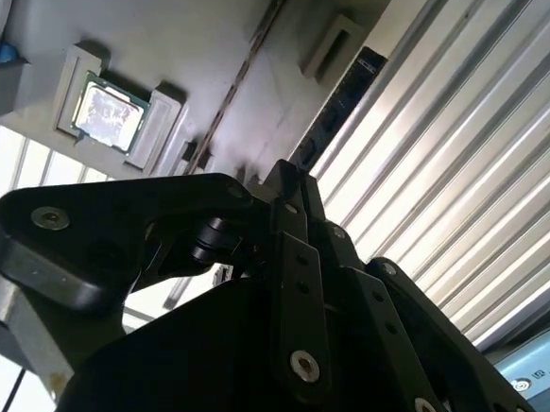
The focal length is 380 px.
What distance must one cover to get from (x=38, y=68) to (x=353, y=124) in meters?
0.189

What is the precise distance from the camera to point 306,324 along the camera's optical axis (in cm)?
7.2

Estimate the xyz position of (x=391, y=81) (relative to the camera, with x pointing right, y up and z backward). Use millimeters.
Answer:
(70, 75, -221)

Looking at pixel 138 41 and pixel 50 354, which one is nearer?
pixel 50 354

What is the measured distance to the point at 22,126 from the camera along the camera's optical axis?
22.9 centimetres

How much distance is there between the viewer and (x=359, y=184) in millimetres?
257

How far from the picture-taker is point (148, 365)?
6.0cm

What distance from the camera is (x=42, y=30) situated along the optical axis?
0.201m

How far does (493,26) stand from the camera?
20.5 cm

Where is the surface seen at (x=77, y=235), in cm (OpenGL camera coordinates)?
(-3.9, -0.6, -7.3)

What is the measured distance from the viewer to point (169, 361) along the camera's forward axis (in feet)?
0.205

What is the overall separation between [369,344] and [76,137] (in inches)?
8.50

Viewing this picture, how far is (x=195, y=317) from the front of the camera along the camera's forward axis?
0.073 m

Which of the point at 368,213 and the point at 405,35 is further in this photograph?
the point at 368,213

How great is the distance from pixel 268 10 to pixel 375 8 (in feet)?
0.189

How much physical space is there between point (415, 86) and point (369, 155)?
1.98 inches

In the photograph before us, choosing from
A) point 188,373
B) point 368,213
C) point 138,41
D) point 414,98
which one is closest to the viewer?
point 188,373

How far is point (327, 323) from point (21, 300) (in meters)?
0.061

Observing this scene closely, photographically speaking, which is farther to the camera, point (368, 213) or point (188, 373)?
point (368, 213)

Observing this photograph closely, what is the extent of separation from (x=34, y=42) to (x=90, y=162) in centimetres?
7.3

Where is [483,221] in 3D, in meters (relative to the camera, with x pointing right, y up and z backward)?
(0.153, -0.011, -0.271)

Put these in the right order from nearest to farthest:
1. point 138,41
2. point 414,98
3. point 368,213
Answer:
point 138,41
point 414,98
point 368,213

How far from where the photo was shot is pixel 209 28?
7.88 inches
